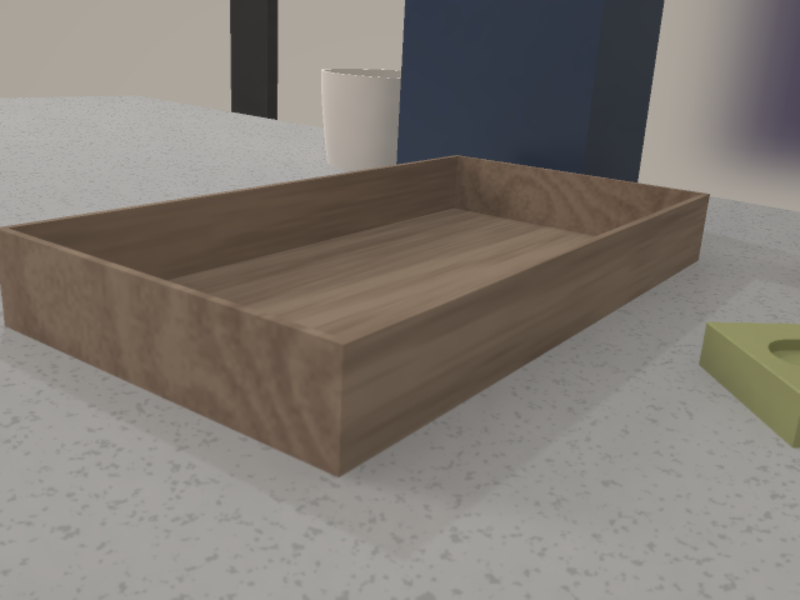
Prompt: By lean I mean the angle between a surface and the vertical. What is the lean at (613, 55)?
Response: 0°

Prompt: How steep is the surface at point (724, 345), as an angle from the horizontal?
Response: 89°

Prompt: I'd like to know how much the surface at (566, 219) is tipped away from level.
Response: 90°

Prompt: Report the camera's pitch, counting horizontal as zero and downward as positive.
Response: 18°

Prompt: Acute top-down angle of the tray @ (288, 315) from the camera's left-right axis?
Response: 54°

